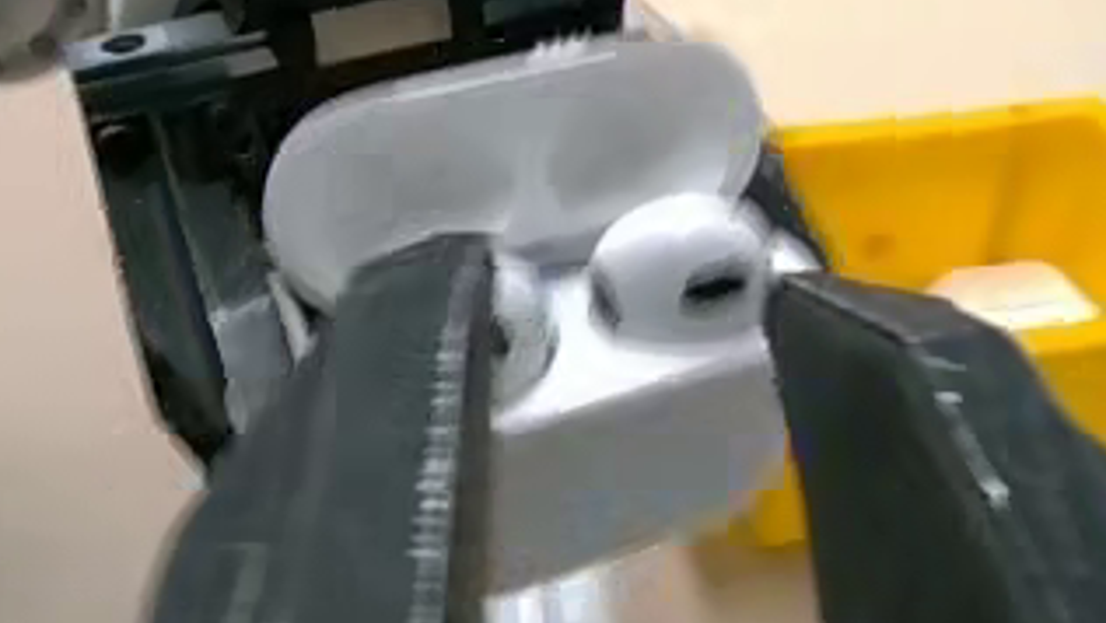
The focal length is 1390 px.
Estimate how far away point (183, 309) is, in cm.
15.3
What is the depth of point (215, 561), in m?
0.063
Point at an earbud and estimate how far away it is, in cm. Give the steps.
Position in the image: (680, 271)
Endpoints: (589, 267), (768, 267)
Apparent size = 768 - 589 = 179 px
True size ≈ 1.7 cm
Distance = focal length · true size / apparent size = 1390 · 1.7 / 179 = 13.2 cm
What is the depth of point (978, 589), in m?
0.065
